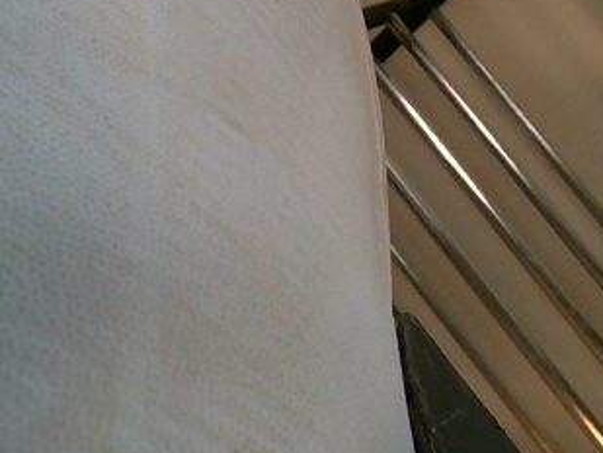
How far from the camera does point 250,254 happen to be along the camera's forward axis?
0.068 meters

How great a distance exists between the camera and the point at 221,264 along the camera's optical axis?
0.067 m

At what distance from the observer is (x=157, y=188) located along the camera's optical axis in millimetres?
64

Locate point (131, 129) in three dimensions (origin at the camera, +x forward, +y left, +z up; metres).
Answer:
(0.064, 0.014, 0.008)

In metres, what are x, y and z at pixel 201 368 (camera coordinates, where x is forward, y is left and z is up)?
(0.064, 0.008, -0.011)

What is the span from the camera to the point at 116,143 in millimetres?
63

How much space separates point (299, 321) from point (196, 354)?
11 mm

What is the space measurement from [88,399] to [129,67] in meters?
0.027

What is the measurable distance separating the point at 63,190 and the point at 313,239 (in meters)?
0.024

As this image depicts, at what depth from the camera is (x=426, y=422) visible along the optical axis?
2.99 inches

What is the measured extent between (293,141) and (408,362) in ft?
0.088

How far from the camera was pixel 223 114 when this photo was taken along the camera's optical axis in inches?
2.72

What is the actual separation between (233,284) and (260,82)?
0.019m

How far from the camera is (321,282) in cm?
7.4

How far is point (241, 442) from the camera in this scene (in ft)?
0.212

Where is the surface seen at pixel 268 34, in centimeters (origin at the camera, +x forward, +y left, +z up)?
(7.5, 0.3, 1.9)

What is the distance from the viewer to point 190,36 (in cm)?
6.9

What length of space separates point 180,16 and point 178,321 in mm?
27
